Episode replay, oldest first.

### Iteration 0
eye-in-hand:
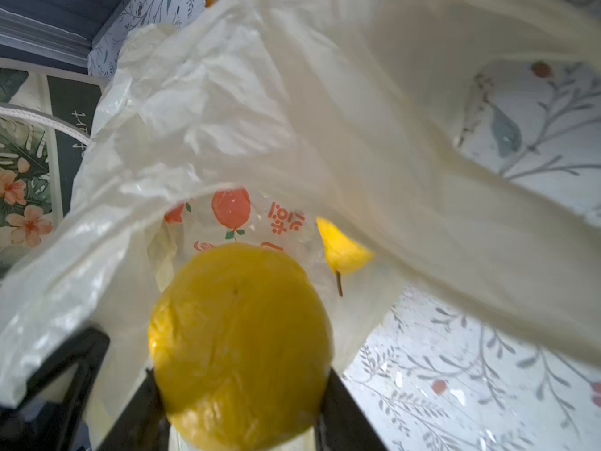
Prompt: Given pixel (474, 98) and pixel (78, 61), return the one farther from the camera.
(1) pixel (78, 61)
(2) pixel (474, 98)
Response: (1)

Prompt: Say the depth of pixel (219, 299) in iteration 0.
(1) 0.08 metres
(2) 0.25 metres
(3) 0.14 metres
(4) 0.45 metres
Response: (1)

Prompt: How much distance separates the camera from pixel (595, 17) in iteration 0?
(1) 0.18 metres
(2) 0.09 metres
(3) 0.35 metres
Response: (1)


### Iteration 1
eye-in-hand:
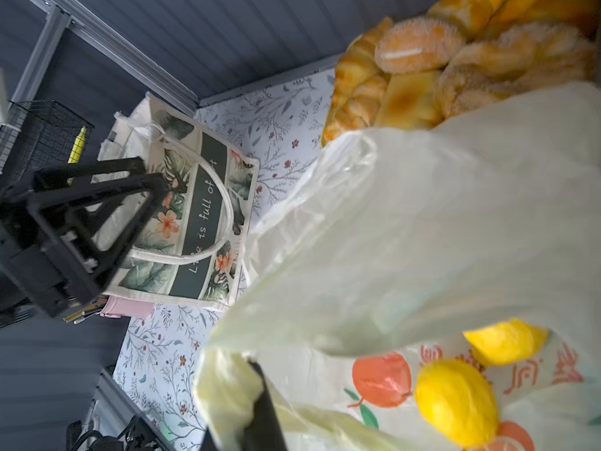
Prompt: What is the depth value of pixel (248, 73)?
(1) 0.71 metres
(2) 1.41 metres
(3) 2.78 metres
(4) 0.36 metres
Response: (1)

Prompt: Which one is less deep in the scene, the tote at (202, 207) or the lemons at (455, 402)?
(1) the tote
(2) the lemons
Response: (2)

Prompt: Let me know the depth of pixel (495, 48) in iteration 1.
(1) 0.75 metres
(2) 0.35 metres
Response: (2)


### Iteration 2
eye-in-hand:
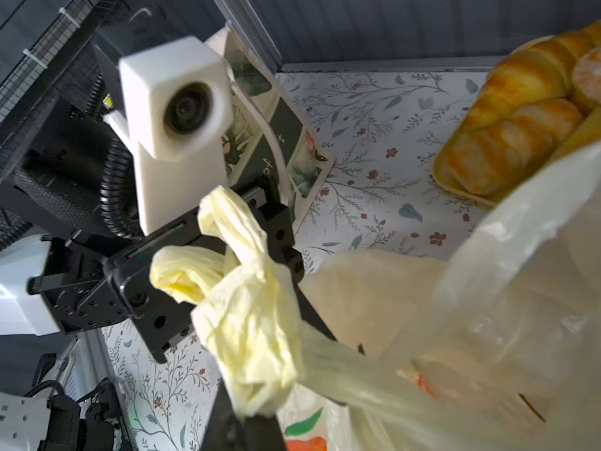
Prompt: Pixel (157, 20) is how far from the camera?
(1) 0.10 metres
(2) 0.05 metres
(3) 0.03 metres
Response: (1)

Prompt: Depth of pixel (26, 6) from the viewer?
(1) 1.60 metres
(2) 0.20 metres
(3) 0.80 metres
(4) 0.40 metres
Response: (4)

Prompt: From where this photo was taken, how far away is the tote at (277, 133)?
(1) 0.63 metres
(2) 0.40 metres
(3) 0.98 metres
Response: (2)

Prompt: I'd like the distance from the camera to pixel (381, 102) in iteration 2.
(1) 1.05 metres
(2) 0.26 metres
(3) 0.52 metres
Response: (3)


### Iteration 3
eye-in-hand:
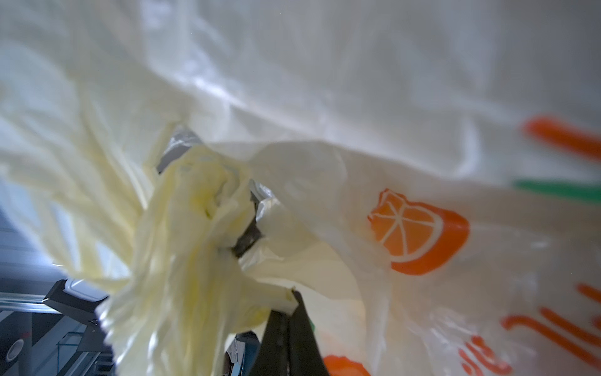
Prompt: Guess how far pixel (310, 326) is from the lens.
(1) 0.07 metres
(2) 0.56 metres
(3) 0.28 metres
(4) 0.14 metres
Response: (1)

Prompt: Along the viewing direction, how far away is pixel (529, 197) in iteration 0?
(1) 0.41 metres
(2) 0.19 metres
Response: (2)

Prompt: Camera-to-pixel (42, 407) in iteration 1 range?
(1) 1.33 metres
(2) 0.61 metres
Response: (2)

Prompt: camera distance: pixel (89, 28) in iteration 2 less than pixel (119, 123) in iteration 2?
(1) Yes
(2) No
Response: (2)

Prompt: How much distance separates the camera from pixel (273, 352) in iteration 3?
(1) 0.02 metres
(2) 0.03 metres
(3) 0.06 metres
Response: (3)

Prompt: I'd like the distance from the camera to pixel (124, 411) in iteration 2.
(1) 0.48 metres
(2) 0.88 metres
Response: (1)

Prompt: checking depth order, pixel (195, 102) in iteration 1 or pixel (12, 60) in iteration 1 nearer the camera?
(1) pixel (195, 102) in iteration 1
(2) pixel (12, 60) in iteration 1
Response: (2)

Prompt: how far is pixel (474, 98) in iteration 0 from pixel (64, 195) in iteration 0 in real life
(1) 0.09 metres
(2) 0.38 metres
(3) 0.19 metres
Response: (2)

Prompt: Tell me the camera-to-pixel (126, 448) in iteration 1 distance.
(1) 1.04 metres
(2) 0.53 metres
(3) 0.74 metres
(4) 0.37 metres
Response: (2)

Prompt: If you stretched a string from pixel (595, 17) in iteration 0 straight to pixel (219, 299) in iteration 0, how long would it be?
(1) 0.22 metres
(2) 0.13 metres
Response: (1)

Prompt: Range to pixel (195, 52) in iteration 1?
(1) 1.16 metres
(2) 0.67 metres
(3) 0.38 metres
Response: (2)

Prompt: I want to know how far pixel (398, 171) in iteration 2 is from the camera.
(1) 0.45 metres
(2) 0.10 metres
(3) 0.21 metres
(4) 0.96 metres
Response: (1)

